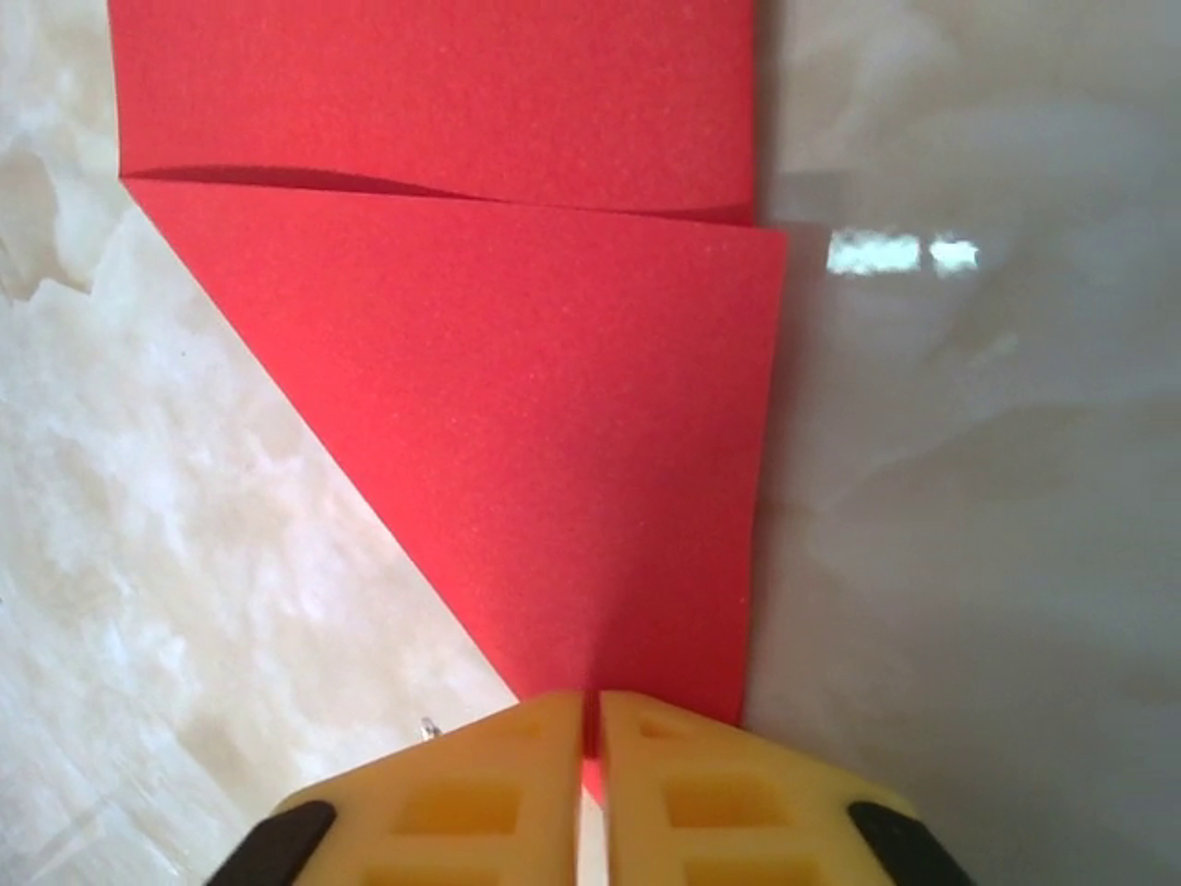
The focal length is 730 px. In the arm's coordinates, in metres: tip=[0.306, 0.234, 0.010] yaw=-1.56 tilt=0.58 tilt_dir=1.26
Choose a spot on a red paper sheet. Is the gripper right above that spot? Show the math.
Red paper sheet: at (547, 102)
Spot straight below the gripper: (597, 723)
Offset right in the image ≈ -0.001 m
Offset up in the image ≈ 0.073 m
Image right, in the arm's axes = (cos(yaw), sin(yaw)) = (cos(-1.56), sin(-1.56)) = (0.011, -1.000)
Image up, in the arm's axes = (-sin(yaw), cos(yaw)) = (1.000, 0.011)
Move = offset right * image right + offset up * image up = -0.001 * (0.011, -1.000) + 0.073 * (1.000, 0.011) = (0.073, 0.002) m
Target = tip + move = (0.306, 0.234) + (0.073, 0.002) = (0.379, 0.236) m
Length of the move = sqrt(0.073^2 + 0.002^2) = 0.073 m
Lined up (within 0.02 m)? 0.073 >= 0.02, so no
